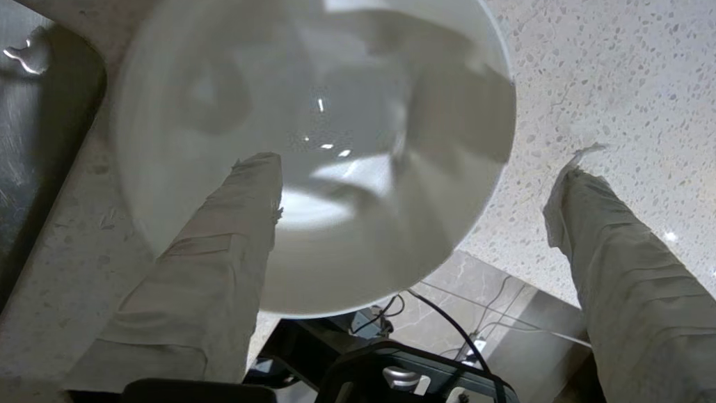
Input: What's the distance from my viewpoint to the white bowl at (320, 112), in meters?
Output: Approx. 0.183 m.
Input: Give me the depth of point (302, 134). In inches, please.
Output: Approx. 7.3 in.
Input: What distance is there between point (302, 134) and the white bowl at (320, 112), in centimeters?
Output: Approx. 1.2 cm.
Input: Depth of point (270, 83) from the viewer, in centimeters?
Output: Approx. 17.1 cm.
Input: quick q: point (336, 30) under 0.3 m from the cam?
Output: Yes.
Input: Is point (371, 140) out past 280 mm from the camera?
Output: No.
